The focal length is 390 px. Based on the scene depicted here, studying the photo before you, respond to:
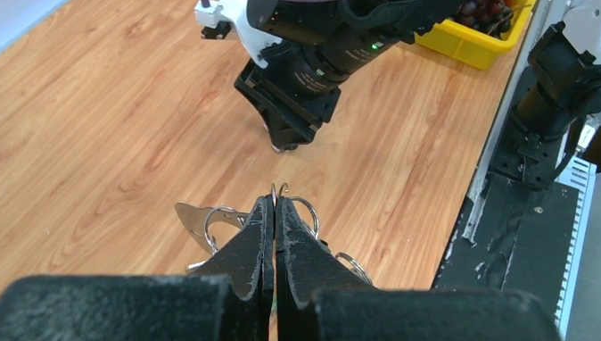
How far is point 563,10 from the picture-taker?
2.145 feet

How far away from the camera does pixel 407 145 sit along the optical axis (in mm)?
513

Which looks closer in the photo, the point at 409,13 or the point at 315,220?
the point at 409,13

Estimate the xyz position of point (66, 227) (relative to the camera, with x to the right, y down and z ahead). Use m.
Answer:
(-0.277, 0.067, 0.439)

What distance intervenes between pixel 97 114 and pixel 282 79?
1.007ft

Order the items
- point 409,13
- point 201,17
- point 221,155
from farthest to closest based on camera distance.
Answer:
point 221,155 → point 201,17 → point 409,13

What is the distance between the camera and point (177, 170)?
48.2cm

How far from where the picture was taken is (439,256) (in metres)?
0.442

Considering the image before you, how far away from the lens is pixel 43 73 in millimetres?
553

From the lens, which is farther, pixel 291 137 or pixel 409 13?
pixel 291 137

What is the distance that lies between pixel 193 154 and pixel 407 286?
301 mm

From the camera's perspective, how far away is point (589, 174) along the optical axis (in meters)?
0.499

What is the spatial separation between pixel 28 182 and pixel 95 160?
0.085 meters

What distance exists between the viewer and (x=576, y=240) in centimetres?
45.4

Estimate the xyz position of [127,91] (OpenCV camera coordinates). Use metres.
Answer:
(-0.252, -0.115, 0.541)

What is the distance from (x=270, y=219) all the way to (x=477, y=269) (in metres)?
0.387

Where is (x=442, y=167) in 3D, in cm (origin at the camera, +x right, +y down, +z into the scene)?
(17.9, -0.4, 49.9)

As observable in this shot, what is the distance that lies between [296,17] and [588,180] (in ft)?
1.443

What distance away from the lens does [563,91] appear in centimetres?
42.4

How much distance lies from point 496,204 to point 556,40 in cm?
19.1

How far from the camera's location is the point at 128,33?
600 millimetres

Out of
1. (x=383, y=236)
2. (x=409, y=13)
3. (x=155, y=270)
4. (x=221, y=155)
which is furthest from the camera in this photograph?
(x=221, y=155)

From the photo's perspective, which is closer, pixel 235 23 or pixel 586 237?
pixel 235 23
